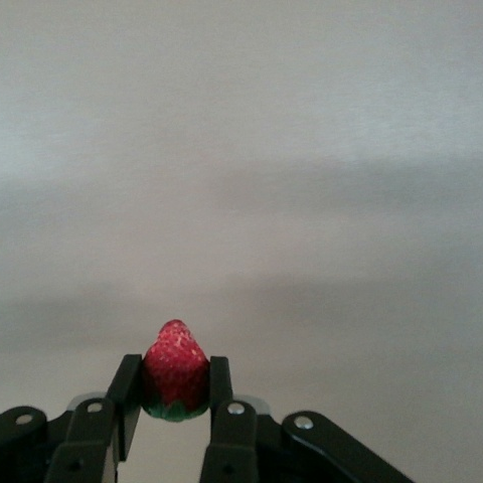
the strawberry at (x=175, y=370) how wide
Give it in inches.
approx. 1.0 in
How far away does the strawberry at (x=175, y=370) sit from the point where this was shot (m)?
approx. 0.143 m
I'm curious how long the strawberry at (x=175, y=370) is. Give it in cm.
approx. 3.8 cm
